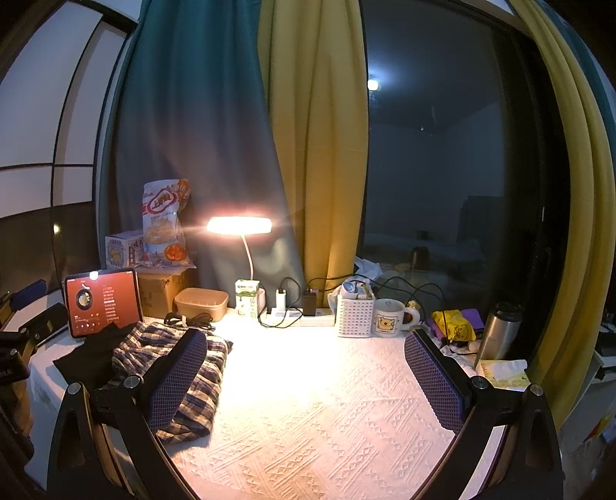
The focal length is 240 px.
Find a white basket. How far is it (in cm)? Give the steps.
Position in the image: (354, 313)
Endpoints: (336, 315), (372, 316)
Apparent size = sqrt((372 - 336)**2 + (316 - 315)**2) = 36 px
Physical size ~ 9.7 cm
Depth = focal length * physical size / apparent size = 240 * 9.7 / 36 = 64.7 cm
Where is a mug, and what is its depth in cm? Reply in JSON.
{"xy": [388, 316], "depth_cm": 60.3}
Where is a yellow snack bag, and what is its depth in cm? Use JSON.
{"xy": [461, 330], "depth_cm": 51.5}
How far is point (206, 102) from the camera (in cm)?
55.0
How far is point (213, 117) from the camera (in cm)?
56.5
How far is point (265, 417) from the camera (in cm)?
35.0
